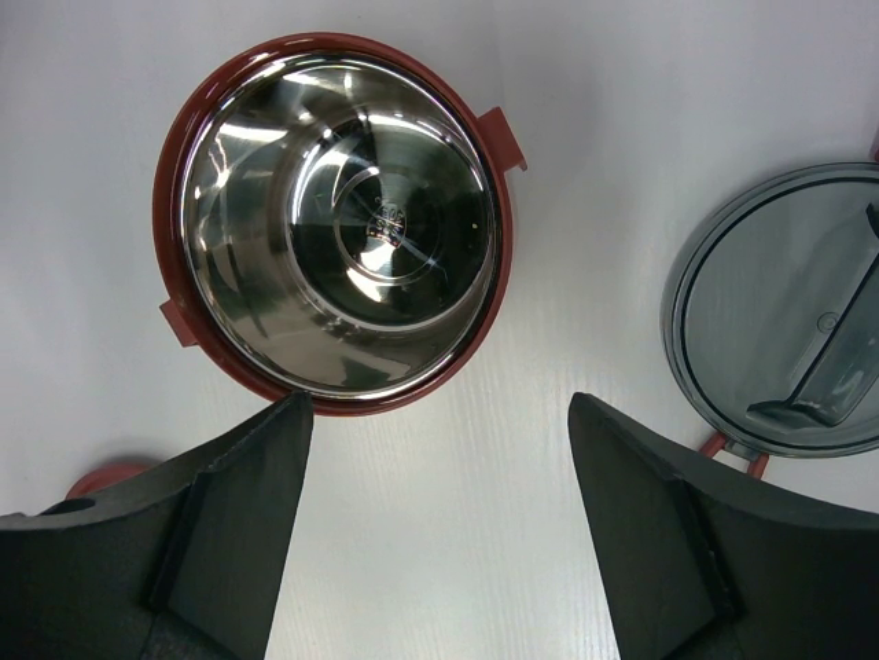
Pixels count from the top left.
Could the gripper sweep through the whole left half of the photo and hit the grey round lid? Return JSON.
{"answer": "no"}

As the wrist camera sees it, which direction, left or right, brings the gripper toward contact with the grey round lid? Return JSON.
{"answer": "right"}

